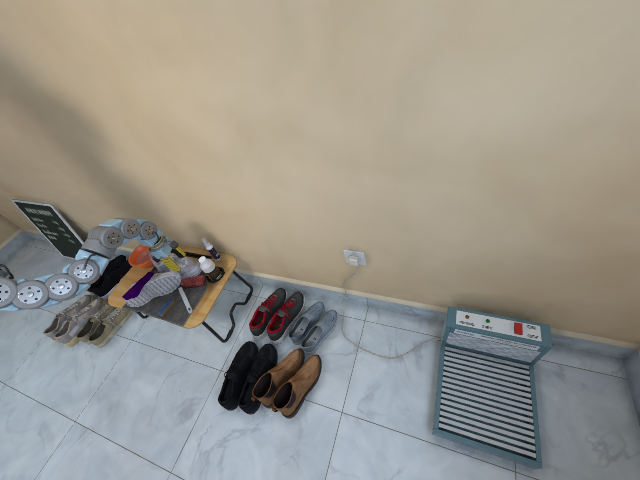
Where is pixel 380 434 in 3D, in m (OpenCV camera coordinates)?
(0.228, 0.733, 1.117)

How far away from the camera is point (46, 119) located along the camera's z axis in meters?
1.11

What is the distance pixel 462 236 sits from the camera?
2.952 feet

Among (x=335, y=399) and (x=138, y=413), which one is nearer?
(x=335, y=399)

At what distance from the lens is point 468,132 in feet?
2.13

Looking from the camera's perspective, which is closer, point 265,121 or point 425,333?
point 265,121

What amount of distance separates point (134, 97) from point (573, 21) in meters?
1.04

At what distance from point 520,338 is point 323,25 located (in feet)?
3.57

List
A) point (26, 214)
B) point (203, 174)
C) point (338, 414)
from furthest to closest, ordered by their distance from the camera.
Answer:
point (26, 214) → point (338, 414) → point (203, 174)

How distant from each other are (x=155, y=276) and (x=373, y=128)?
46.76 inches

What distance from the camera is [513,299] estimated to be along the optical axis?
1.06 m

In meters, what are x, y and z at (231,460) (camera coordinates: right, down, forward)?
(-0.347, 0.865, 1.163)

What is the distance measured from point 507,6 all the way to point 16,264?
3.23 metres

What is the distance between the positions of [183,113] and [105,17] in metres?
0.26

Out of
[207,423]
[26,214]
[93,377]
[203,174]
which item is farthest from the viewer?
[26,214]

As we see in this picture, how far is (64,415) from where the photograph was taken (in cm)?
142.2

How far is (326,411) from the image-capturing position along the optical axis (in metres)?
1.20

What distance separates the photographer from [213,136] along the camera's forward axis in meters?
0.91

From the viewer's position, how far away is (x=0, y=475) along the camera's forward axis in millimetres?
1307

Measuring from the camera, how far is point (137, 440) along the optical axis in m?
1.28

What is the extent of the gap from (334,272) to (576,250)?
2.704 feet

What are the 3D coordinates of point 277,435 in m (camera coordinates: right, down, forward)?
(-0.170, 0.781, 1.185)

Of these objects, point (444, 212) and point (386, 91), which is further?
point (444, 212)
